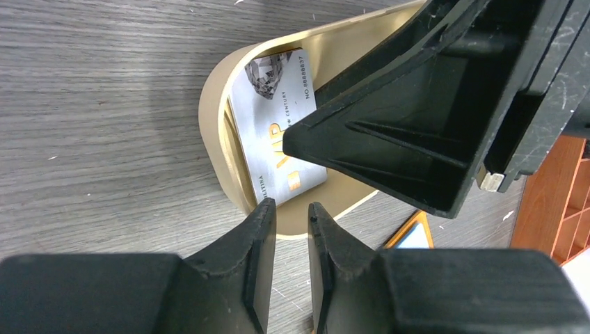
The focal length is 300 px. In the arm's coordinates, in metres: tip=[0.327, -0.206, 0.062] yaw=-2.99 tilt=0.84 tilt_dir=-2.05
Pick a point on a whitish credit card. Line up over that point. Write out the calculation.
Whitish credit card: pixel (271, 95)
Where the gripper would land: (260, 189)
Error right in the image ≈ 0.008 m
Error up in the image ≈ 0.053 m
Image right, in the arm's axes = (cos(yaw), sin(yaw)) = (cos(-2.99), sin(-2.99)) = (-0.989, -0.151)
Image up, in the arm's axes = (-sin(yaw), cos(yaw)) = (0.151, -0.989)
Move = error right * image right + error up * image up = 0.008 * (-0.989, -0.151) + 0.053 * (0.151, -0.989) = (0.000, -0.054) m
Target = tip + move = (0.327, -0.206) + (0.000, -0.054) = (0.327, -0.260) m
Distance to move = sqrt(0.000^2 + (-0.054)^2) = 0.054 m
Already lined up (within 0.02 m)? 0.054 >= 0.02, so no
